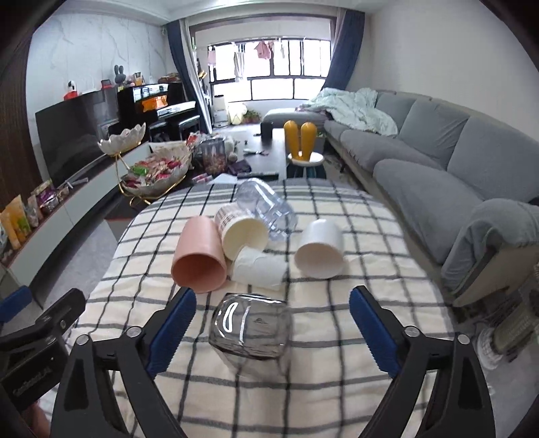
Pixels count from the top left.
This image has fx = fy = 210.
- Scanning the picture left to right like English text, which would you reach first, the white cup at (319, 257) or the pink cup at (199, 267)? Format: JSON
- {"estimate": "the pink cup"}
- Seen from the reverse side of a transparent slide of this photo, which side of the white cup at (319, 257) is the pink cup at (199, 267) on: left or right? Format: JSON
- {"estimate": "right"}
